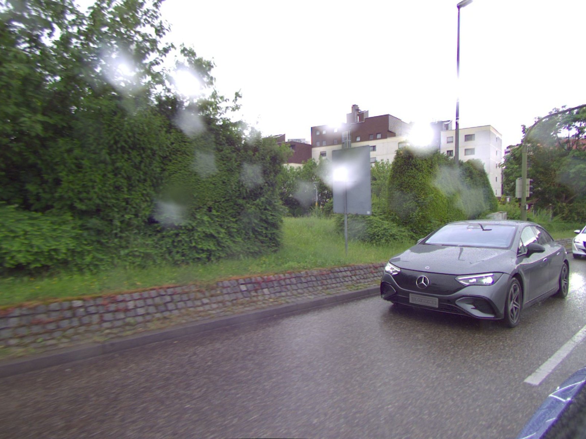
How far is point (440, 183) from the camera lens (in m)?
13.2

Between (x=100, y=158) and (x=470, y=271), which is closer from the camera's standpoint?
(x=470, y=271)

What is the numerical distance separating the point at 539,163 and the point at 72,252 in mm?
35065

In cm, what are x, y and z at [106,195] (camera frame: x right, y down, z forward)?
(-320, -40, 604)

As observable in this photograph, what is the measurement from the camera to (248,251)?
26.1 feet

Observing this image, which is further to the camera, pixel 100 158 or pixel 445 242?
pixel 445 242

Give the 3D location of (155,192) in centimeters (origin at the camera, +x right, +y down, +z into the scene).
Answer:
(-273, -52, 707)

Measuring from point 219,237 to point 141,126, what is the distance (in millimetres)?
2541

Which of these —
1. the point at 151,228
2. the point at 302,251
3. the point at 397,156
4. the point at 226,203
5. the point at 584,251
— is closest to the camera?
the point at 151,228

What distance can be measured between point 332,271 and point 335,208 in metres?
2.52

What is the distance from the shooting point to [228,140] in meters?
8.32

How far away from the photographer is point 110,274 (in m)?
5.52

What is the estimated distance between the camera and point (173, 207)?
7.03 meters

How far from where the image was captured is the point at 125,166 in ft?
20.3

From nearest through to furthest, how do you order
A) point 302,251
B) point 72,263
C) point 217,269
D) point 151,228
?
point 72,263, point 217,269, point 151,228, point 302,251

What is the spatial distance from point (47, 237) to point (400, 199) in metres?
10.2

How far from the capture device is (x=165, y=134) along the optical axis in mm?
7192

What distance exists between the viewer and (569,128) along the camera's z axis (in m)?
28.9

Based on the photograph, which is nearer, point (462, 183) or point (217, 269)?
point (217, 269)

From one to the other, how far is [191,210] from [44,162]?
263 centimetres

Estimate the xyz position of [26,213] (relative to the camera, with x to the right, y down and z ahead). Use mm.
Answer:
(-4222, -90, 5490)

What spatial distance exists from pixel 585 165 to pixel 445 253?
27287 millimetres

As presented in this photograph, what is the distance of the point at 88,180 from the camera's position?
583cm
